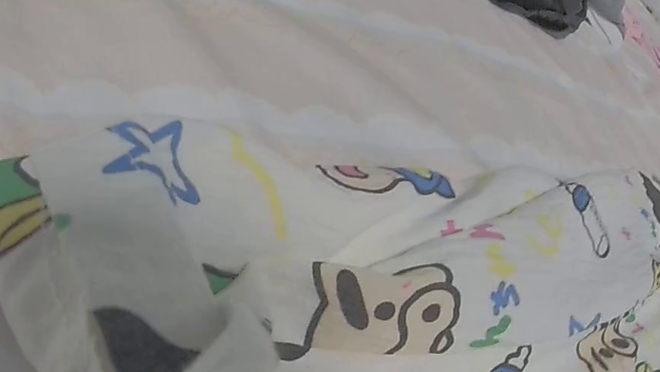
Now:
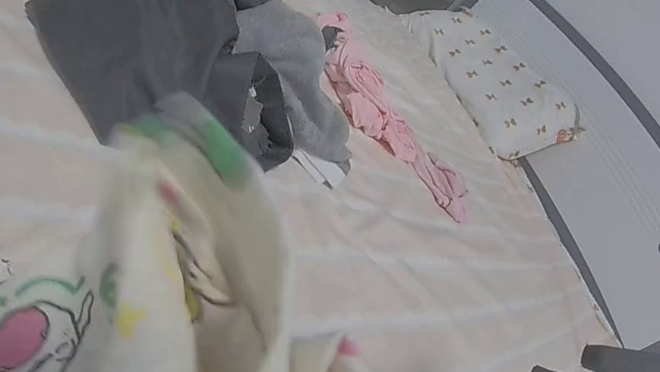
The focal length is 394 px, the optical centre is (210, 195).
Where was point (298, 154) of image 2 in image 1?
[589, 15]
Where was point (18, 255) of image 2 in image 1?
[472, 88]
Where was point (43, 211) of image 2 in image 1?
[459, 42]
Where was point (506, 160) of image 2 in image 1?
out of view
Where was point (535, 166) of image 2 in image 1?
out of view
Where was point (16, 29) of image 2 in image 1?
out of view
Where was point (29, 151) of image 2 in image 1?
out of view
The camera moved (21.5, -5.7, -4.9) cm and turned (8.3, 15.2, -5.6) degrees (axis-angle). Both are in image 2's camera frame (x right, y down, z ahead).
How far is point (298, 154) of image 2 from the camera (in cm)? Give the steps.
In image 1: (589, 15)
Lens distortion: too large to triangulate
Estimated depth ≈ 45.5 cm
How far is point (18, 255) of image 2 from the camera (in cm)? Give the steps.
In image 1: (472, 88)
Lens distortion: too large to triangulate
Estimated depth ≈ 25.3 cm
